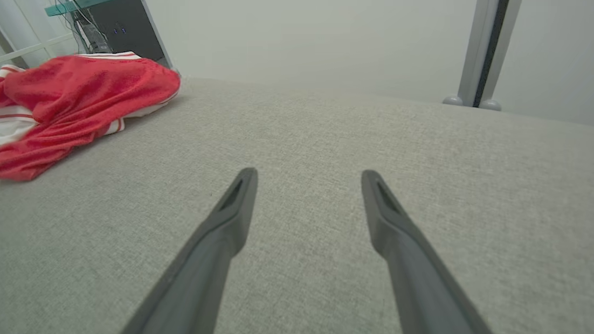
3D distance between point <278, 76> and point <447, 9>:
17.9 inches
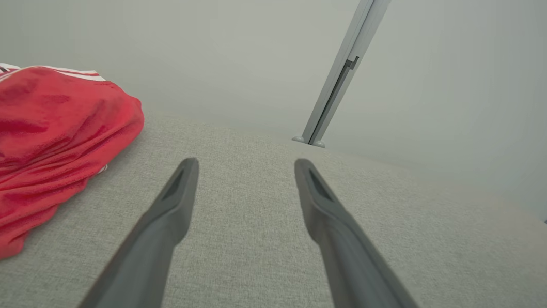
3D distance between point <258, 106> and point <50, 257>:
23.8 inches
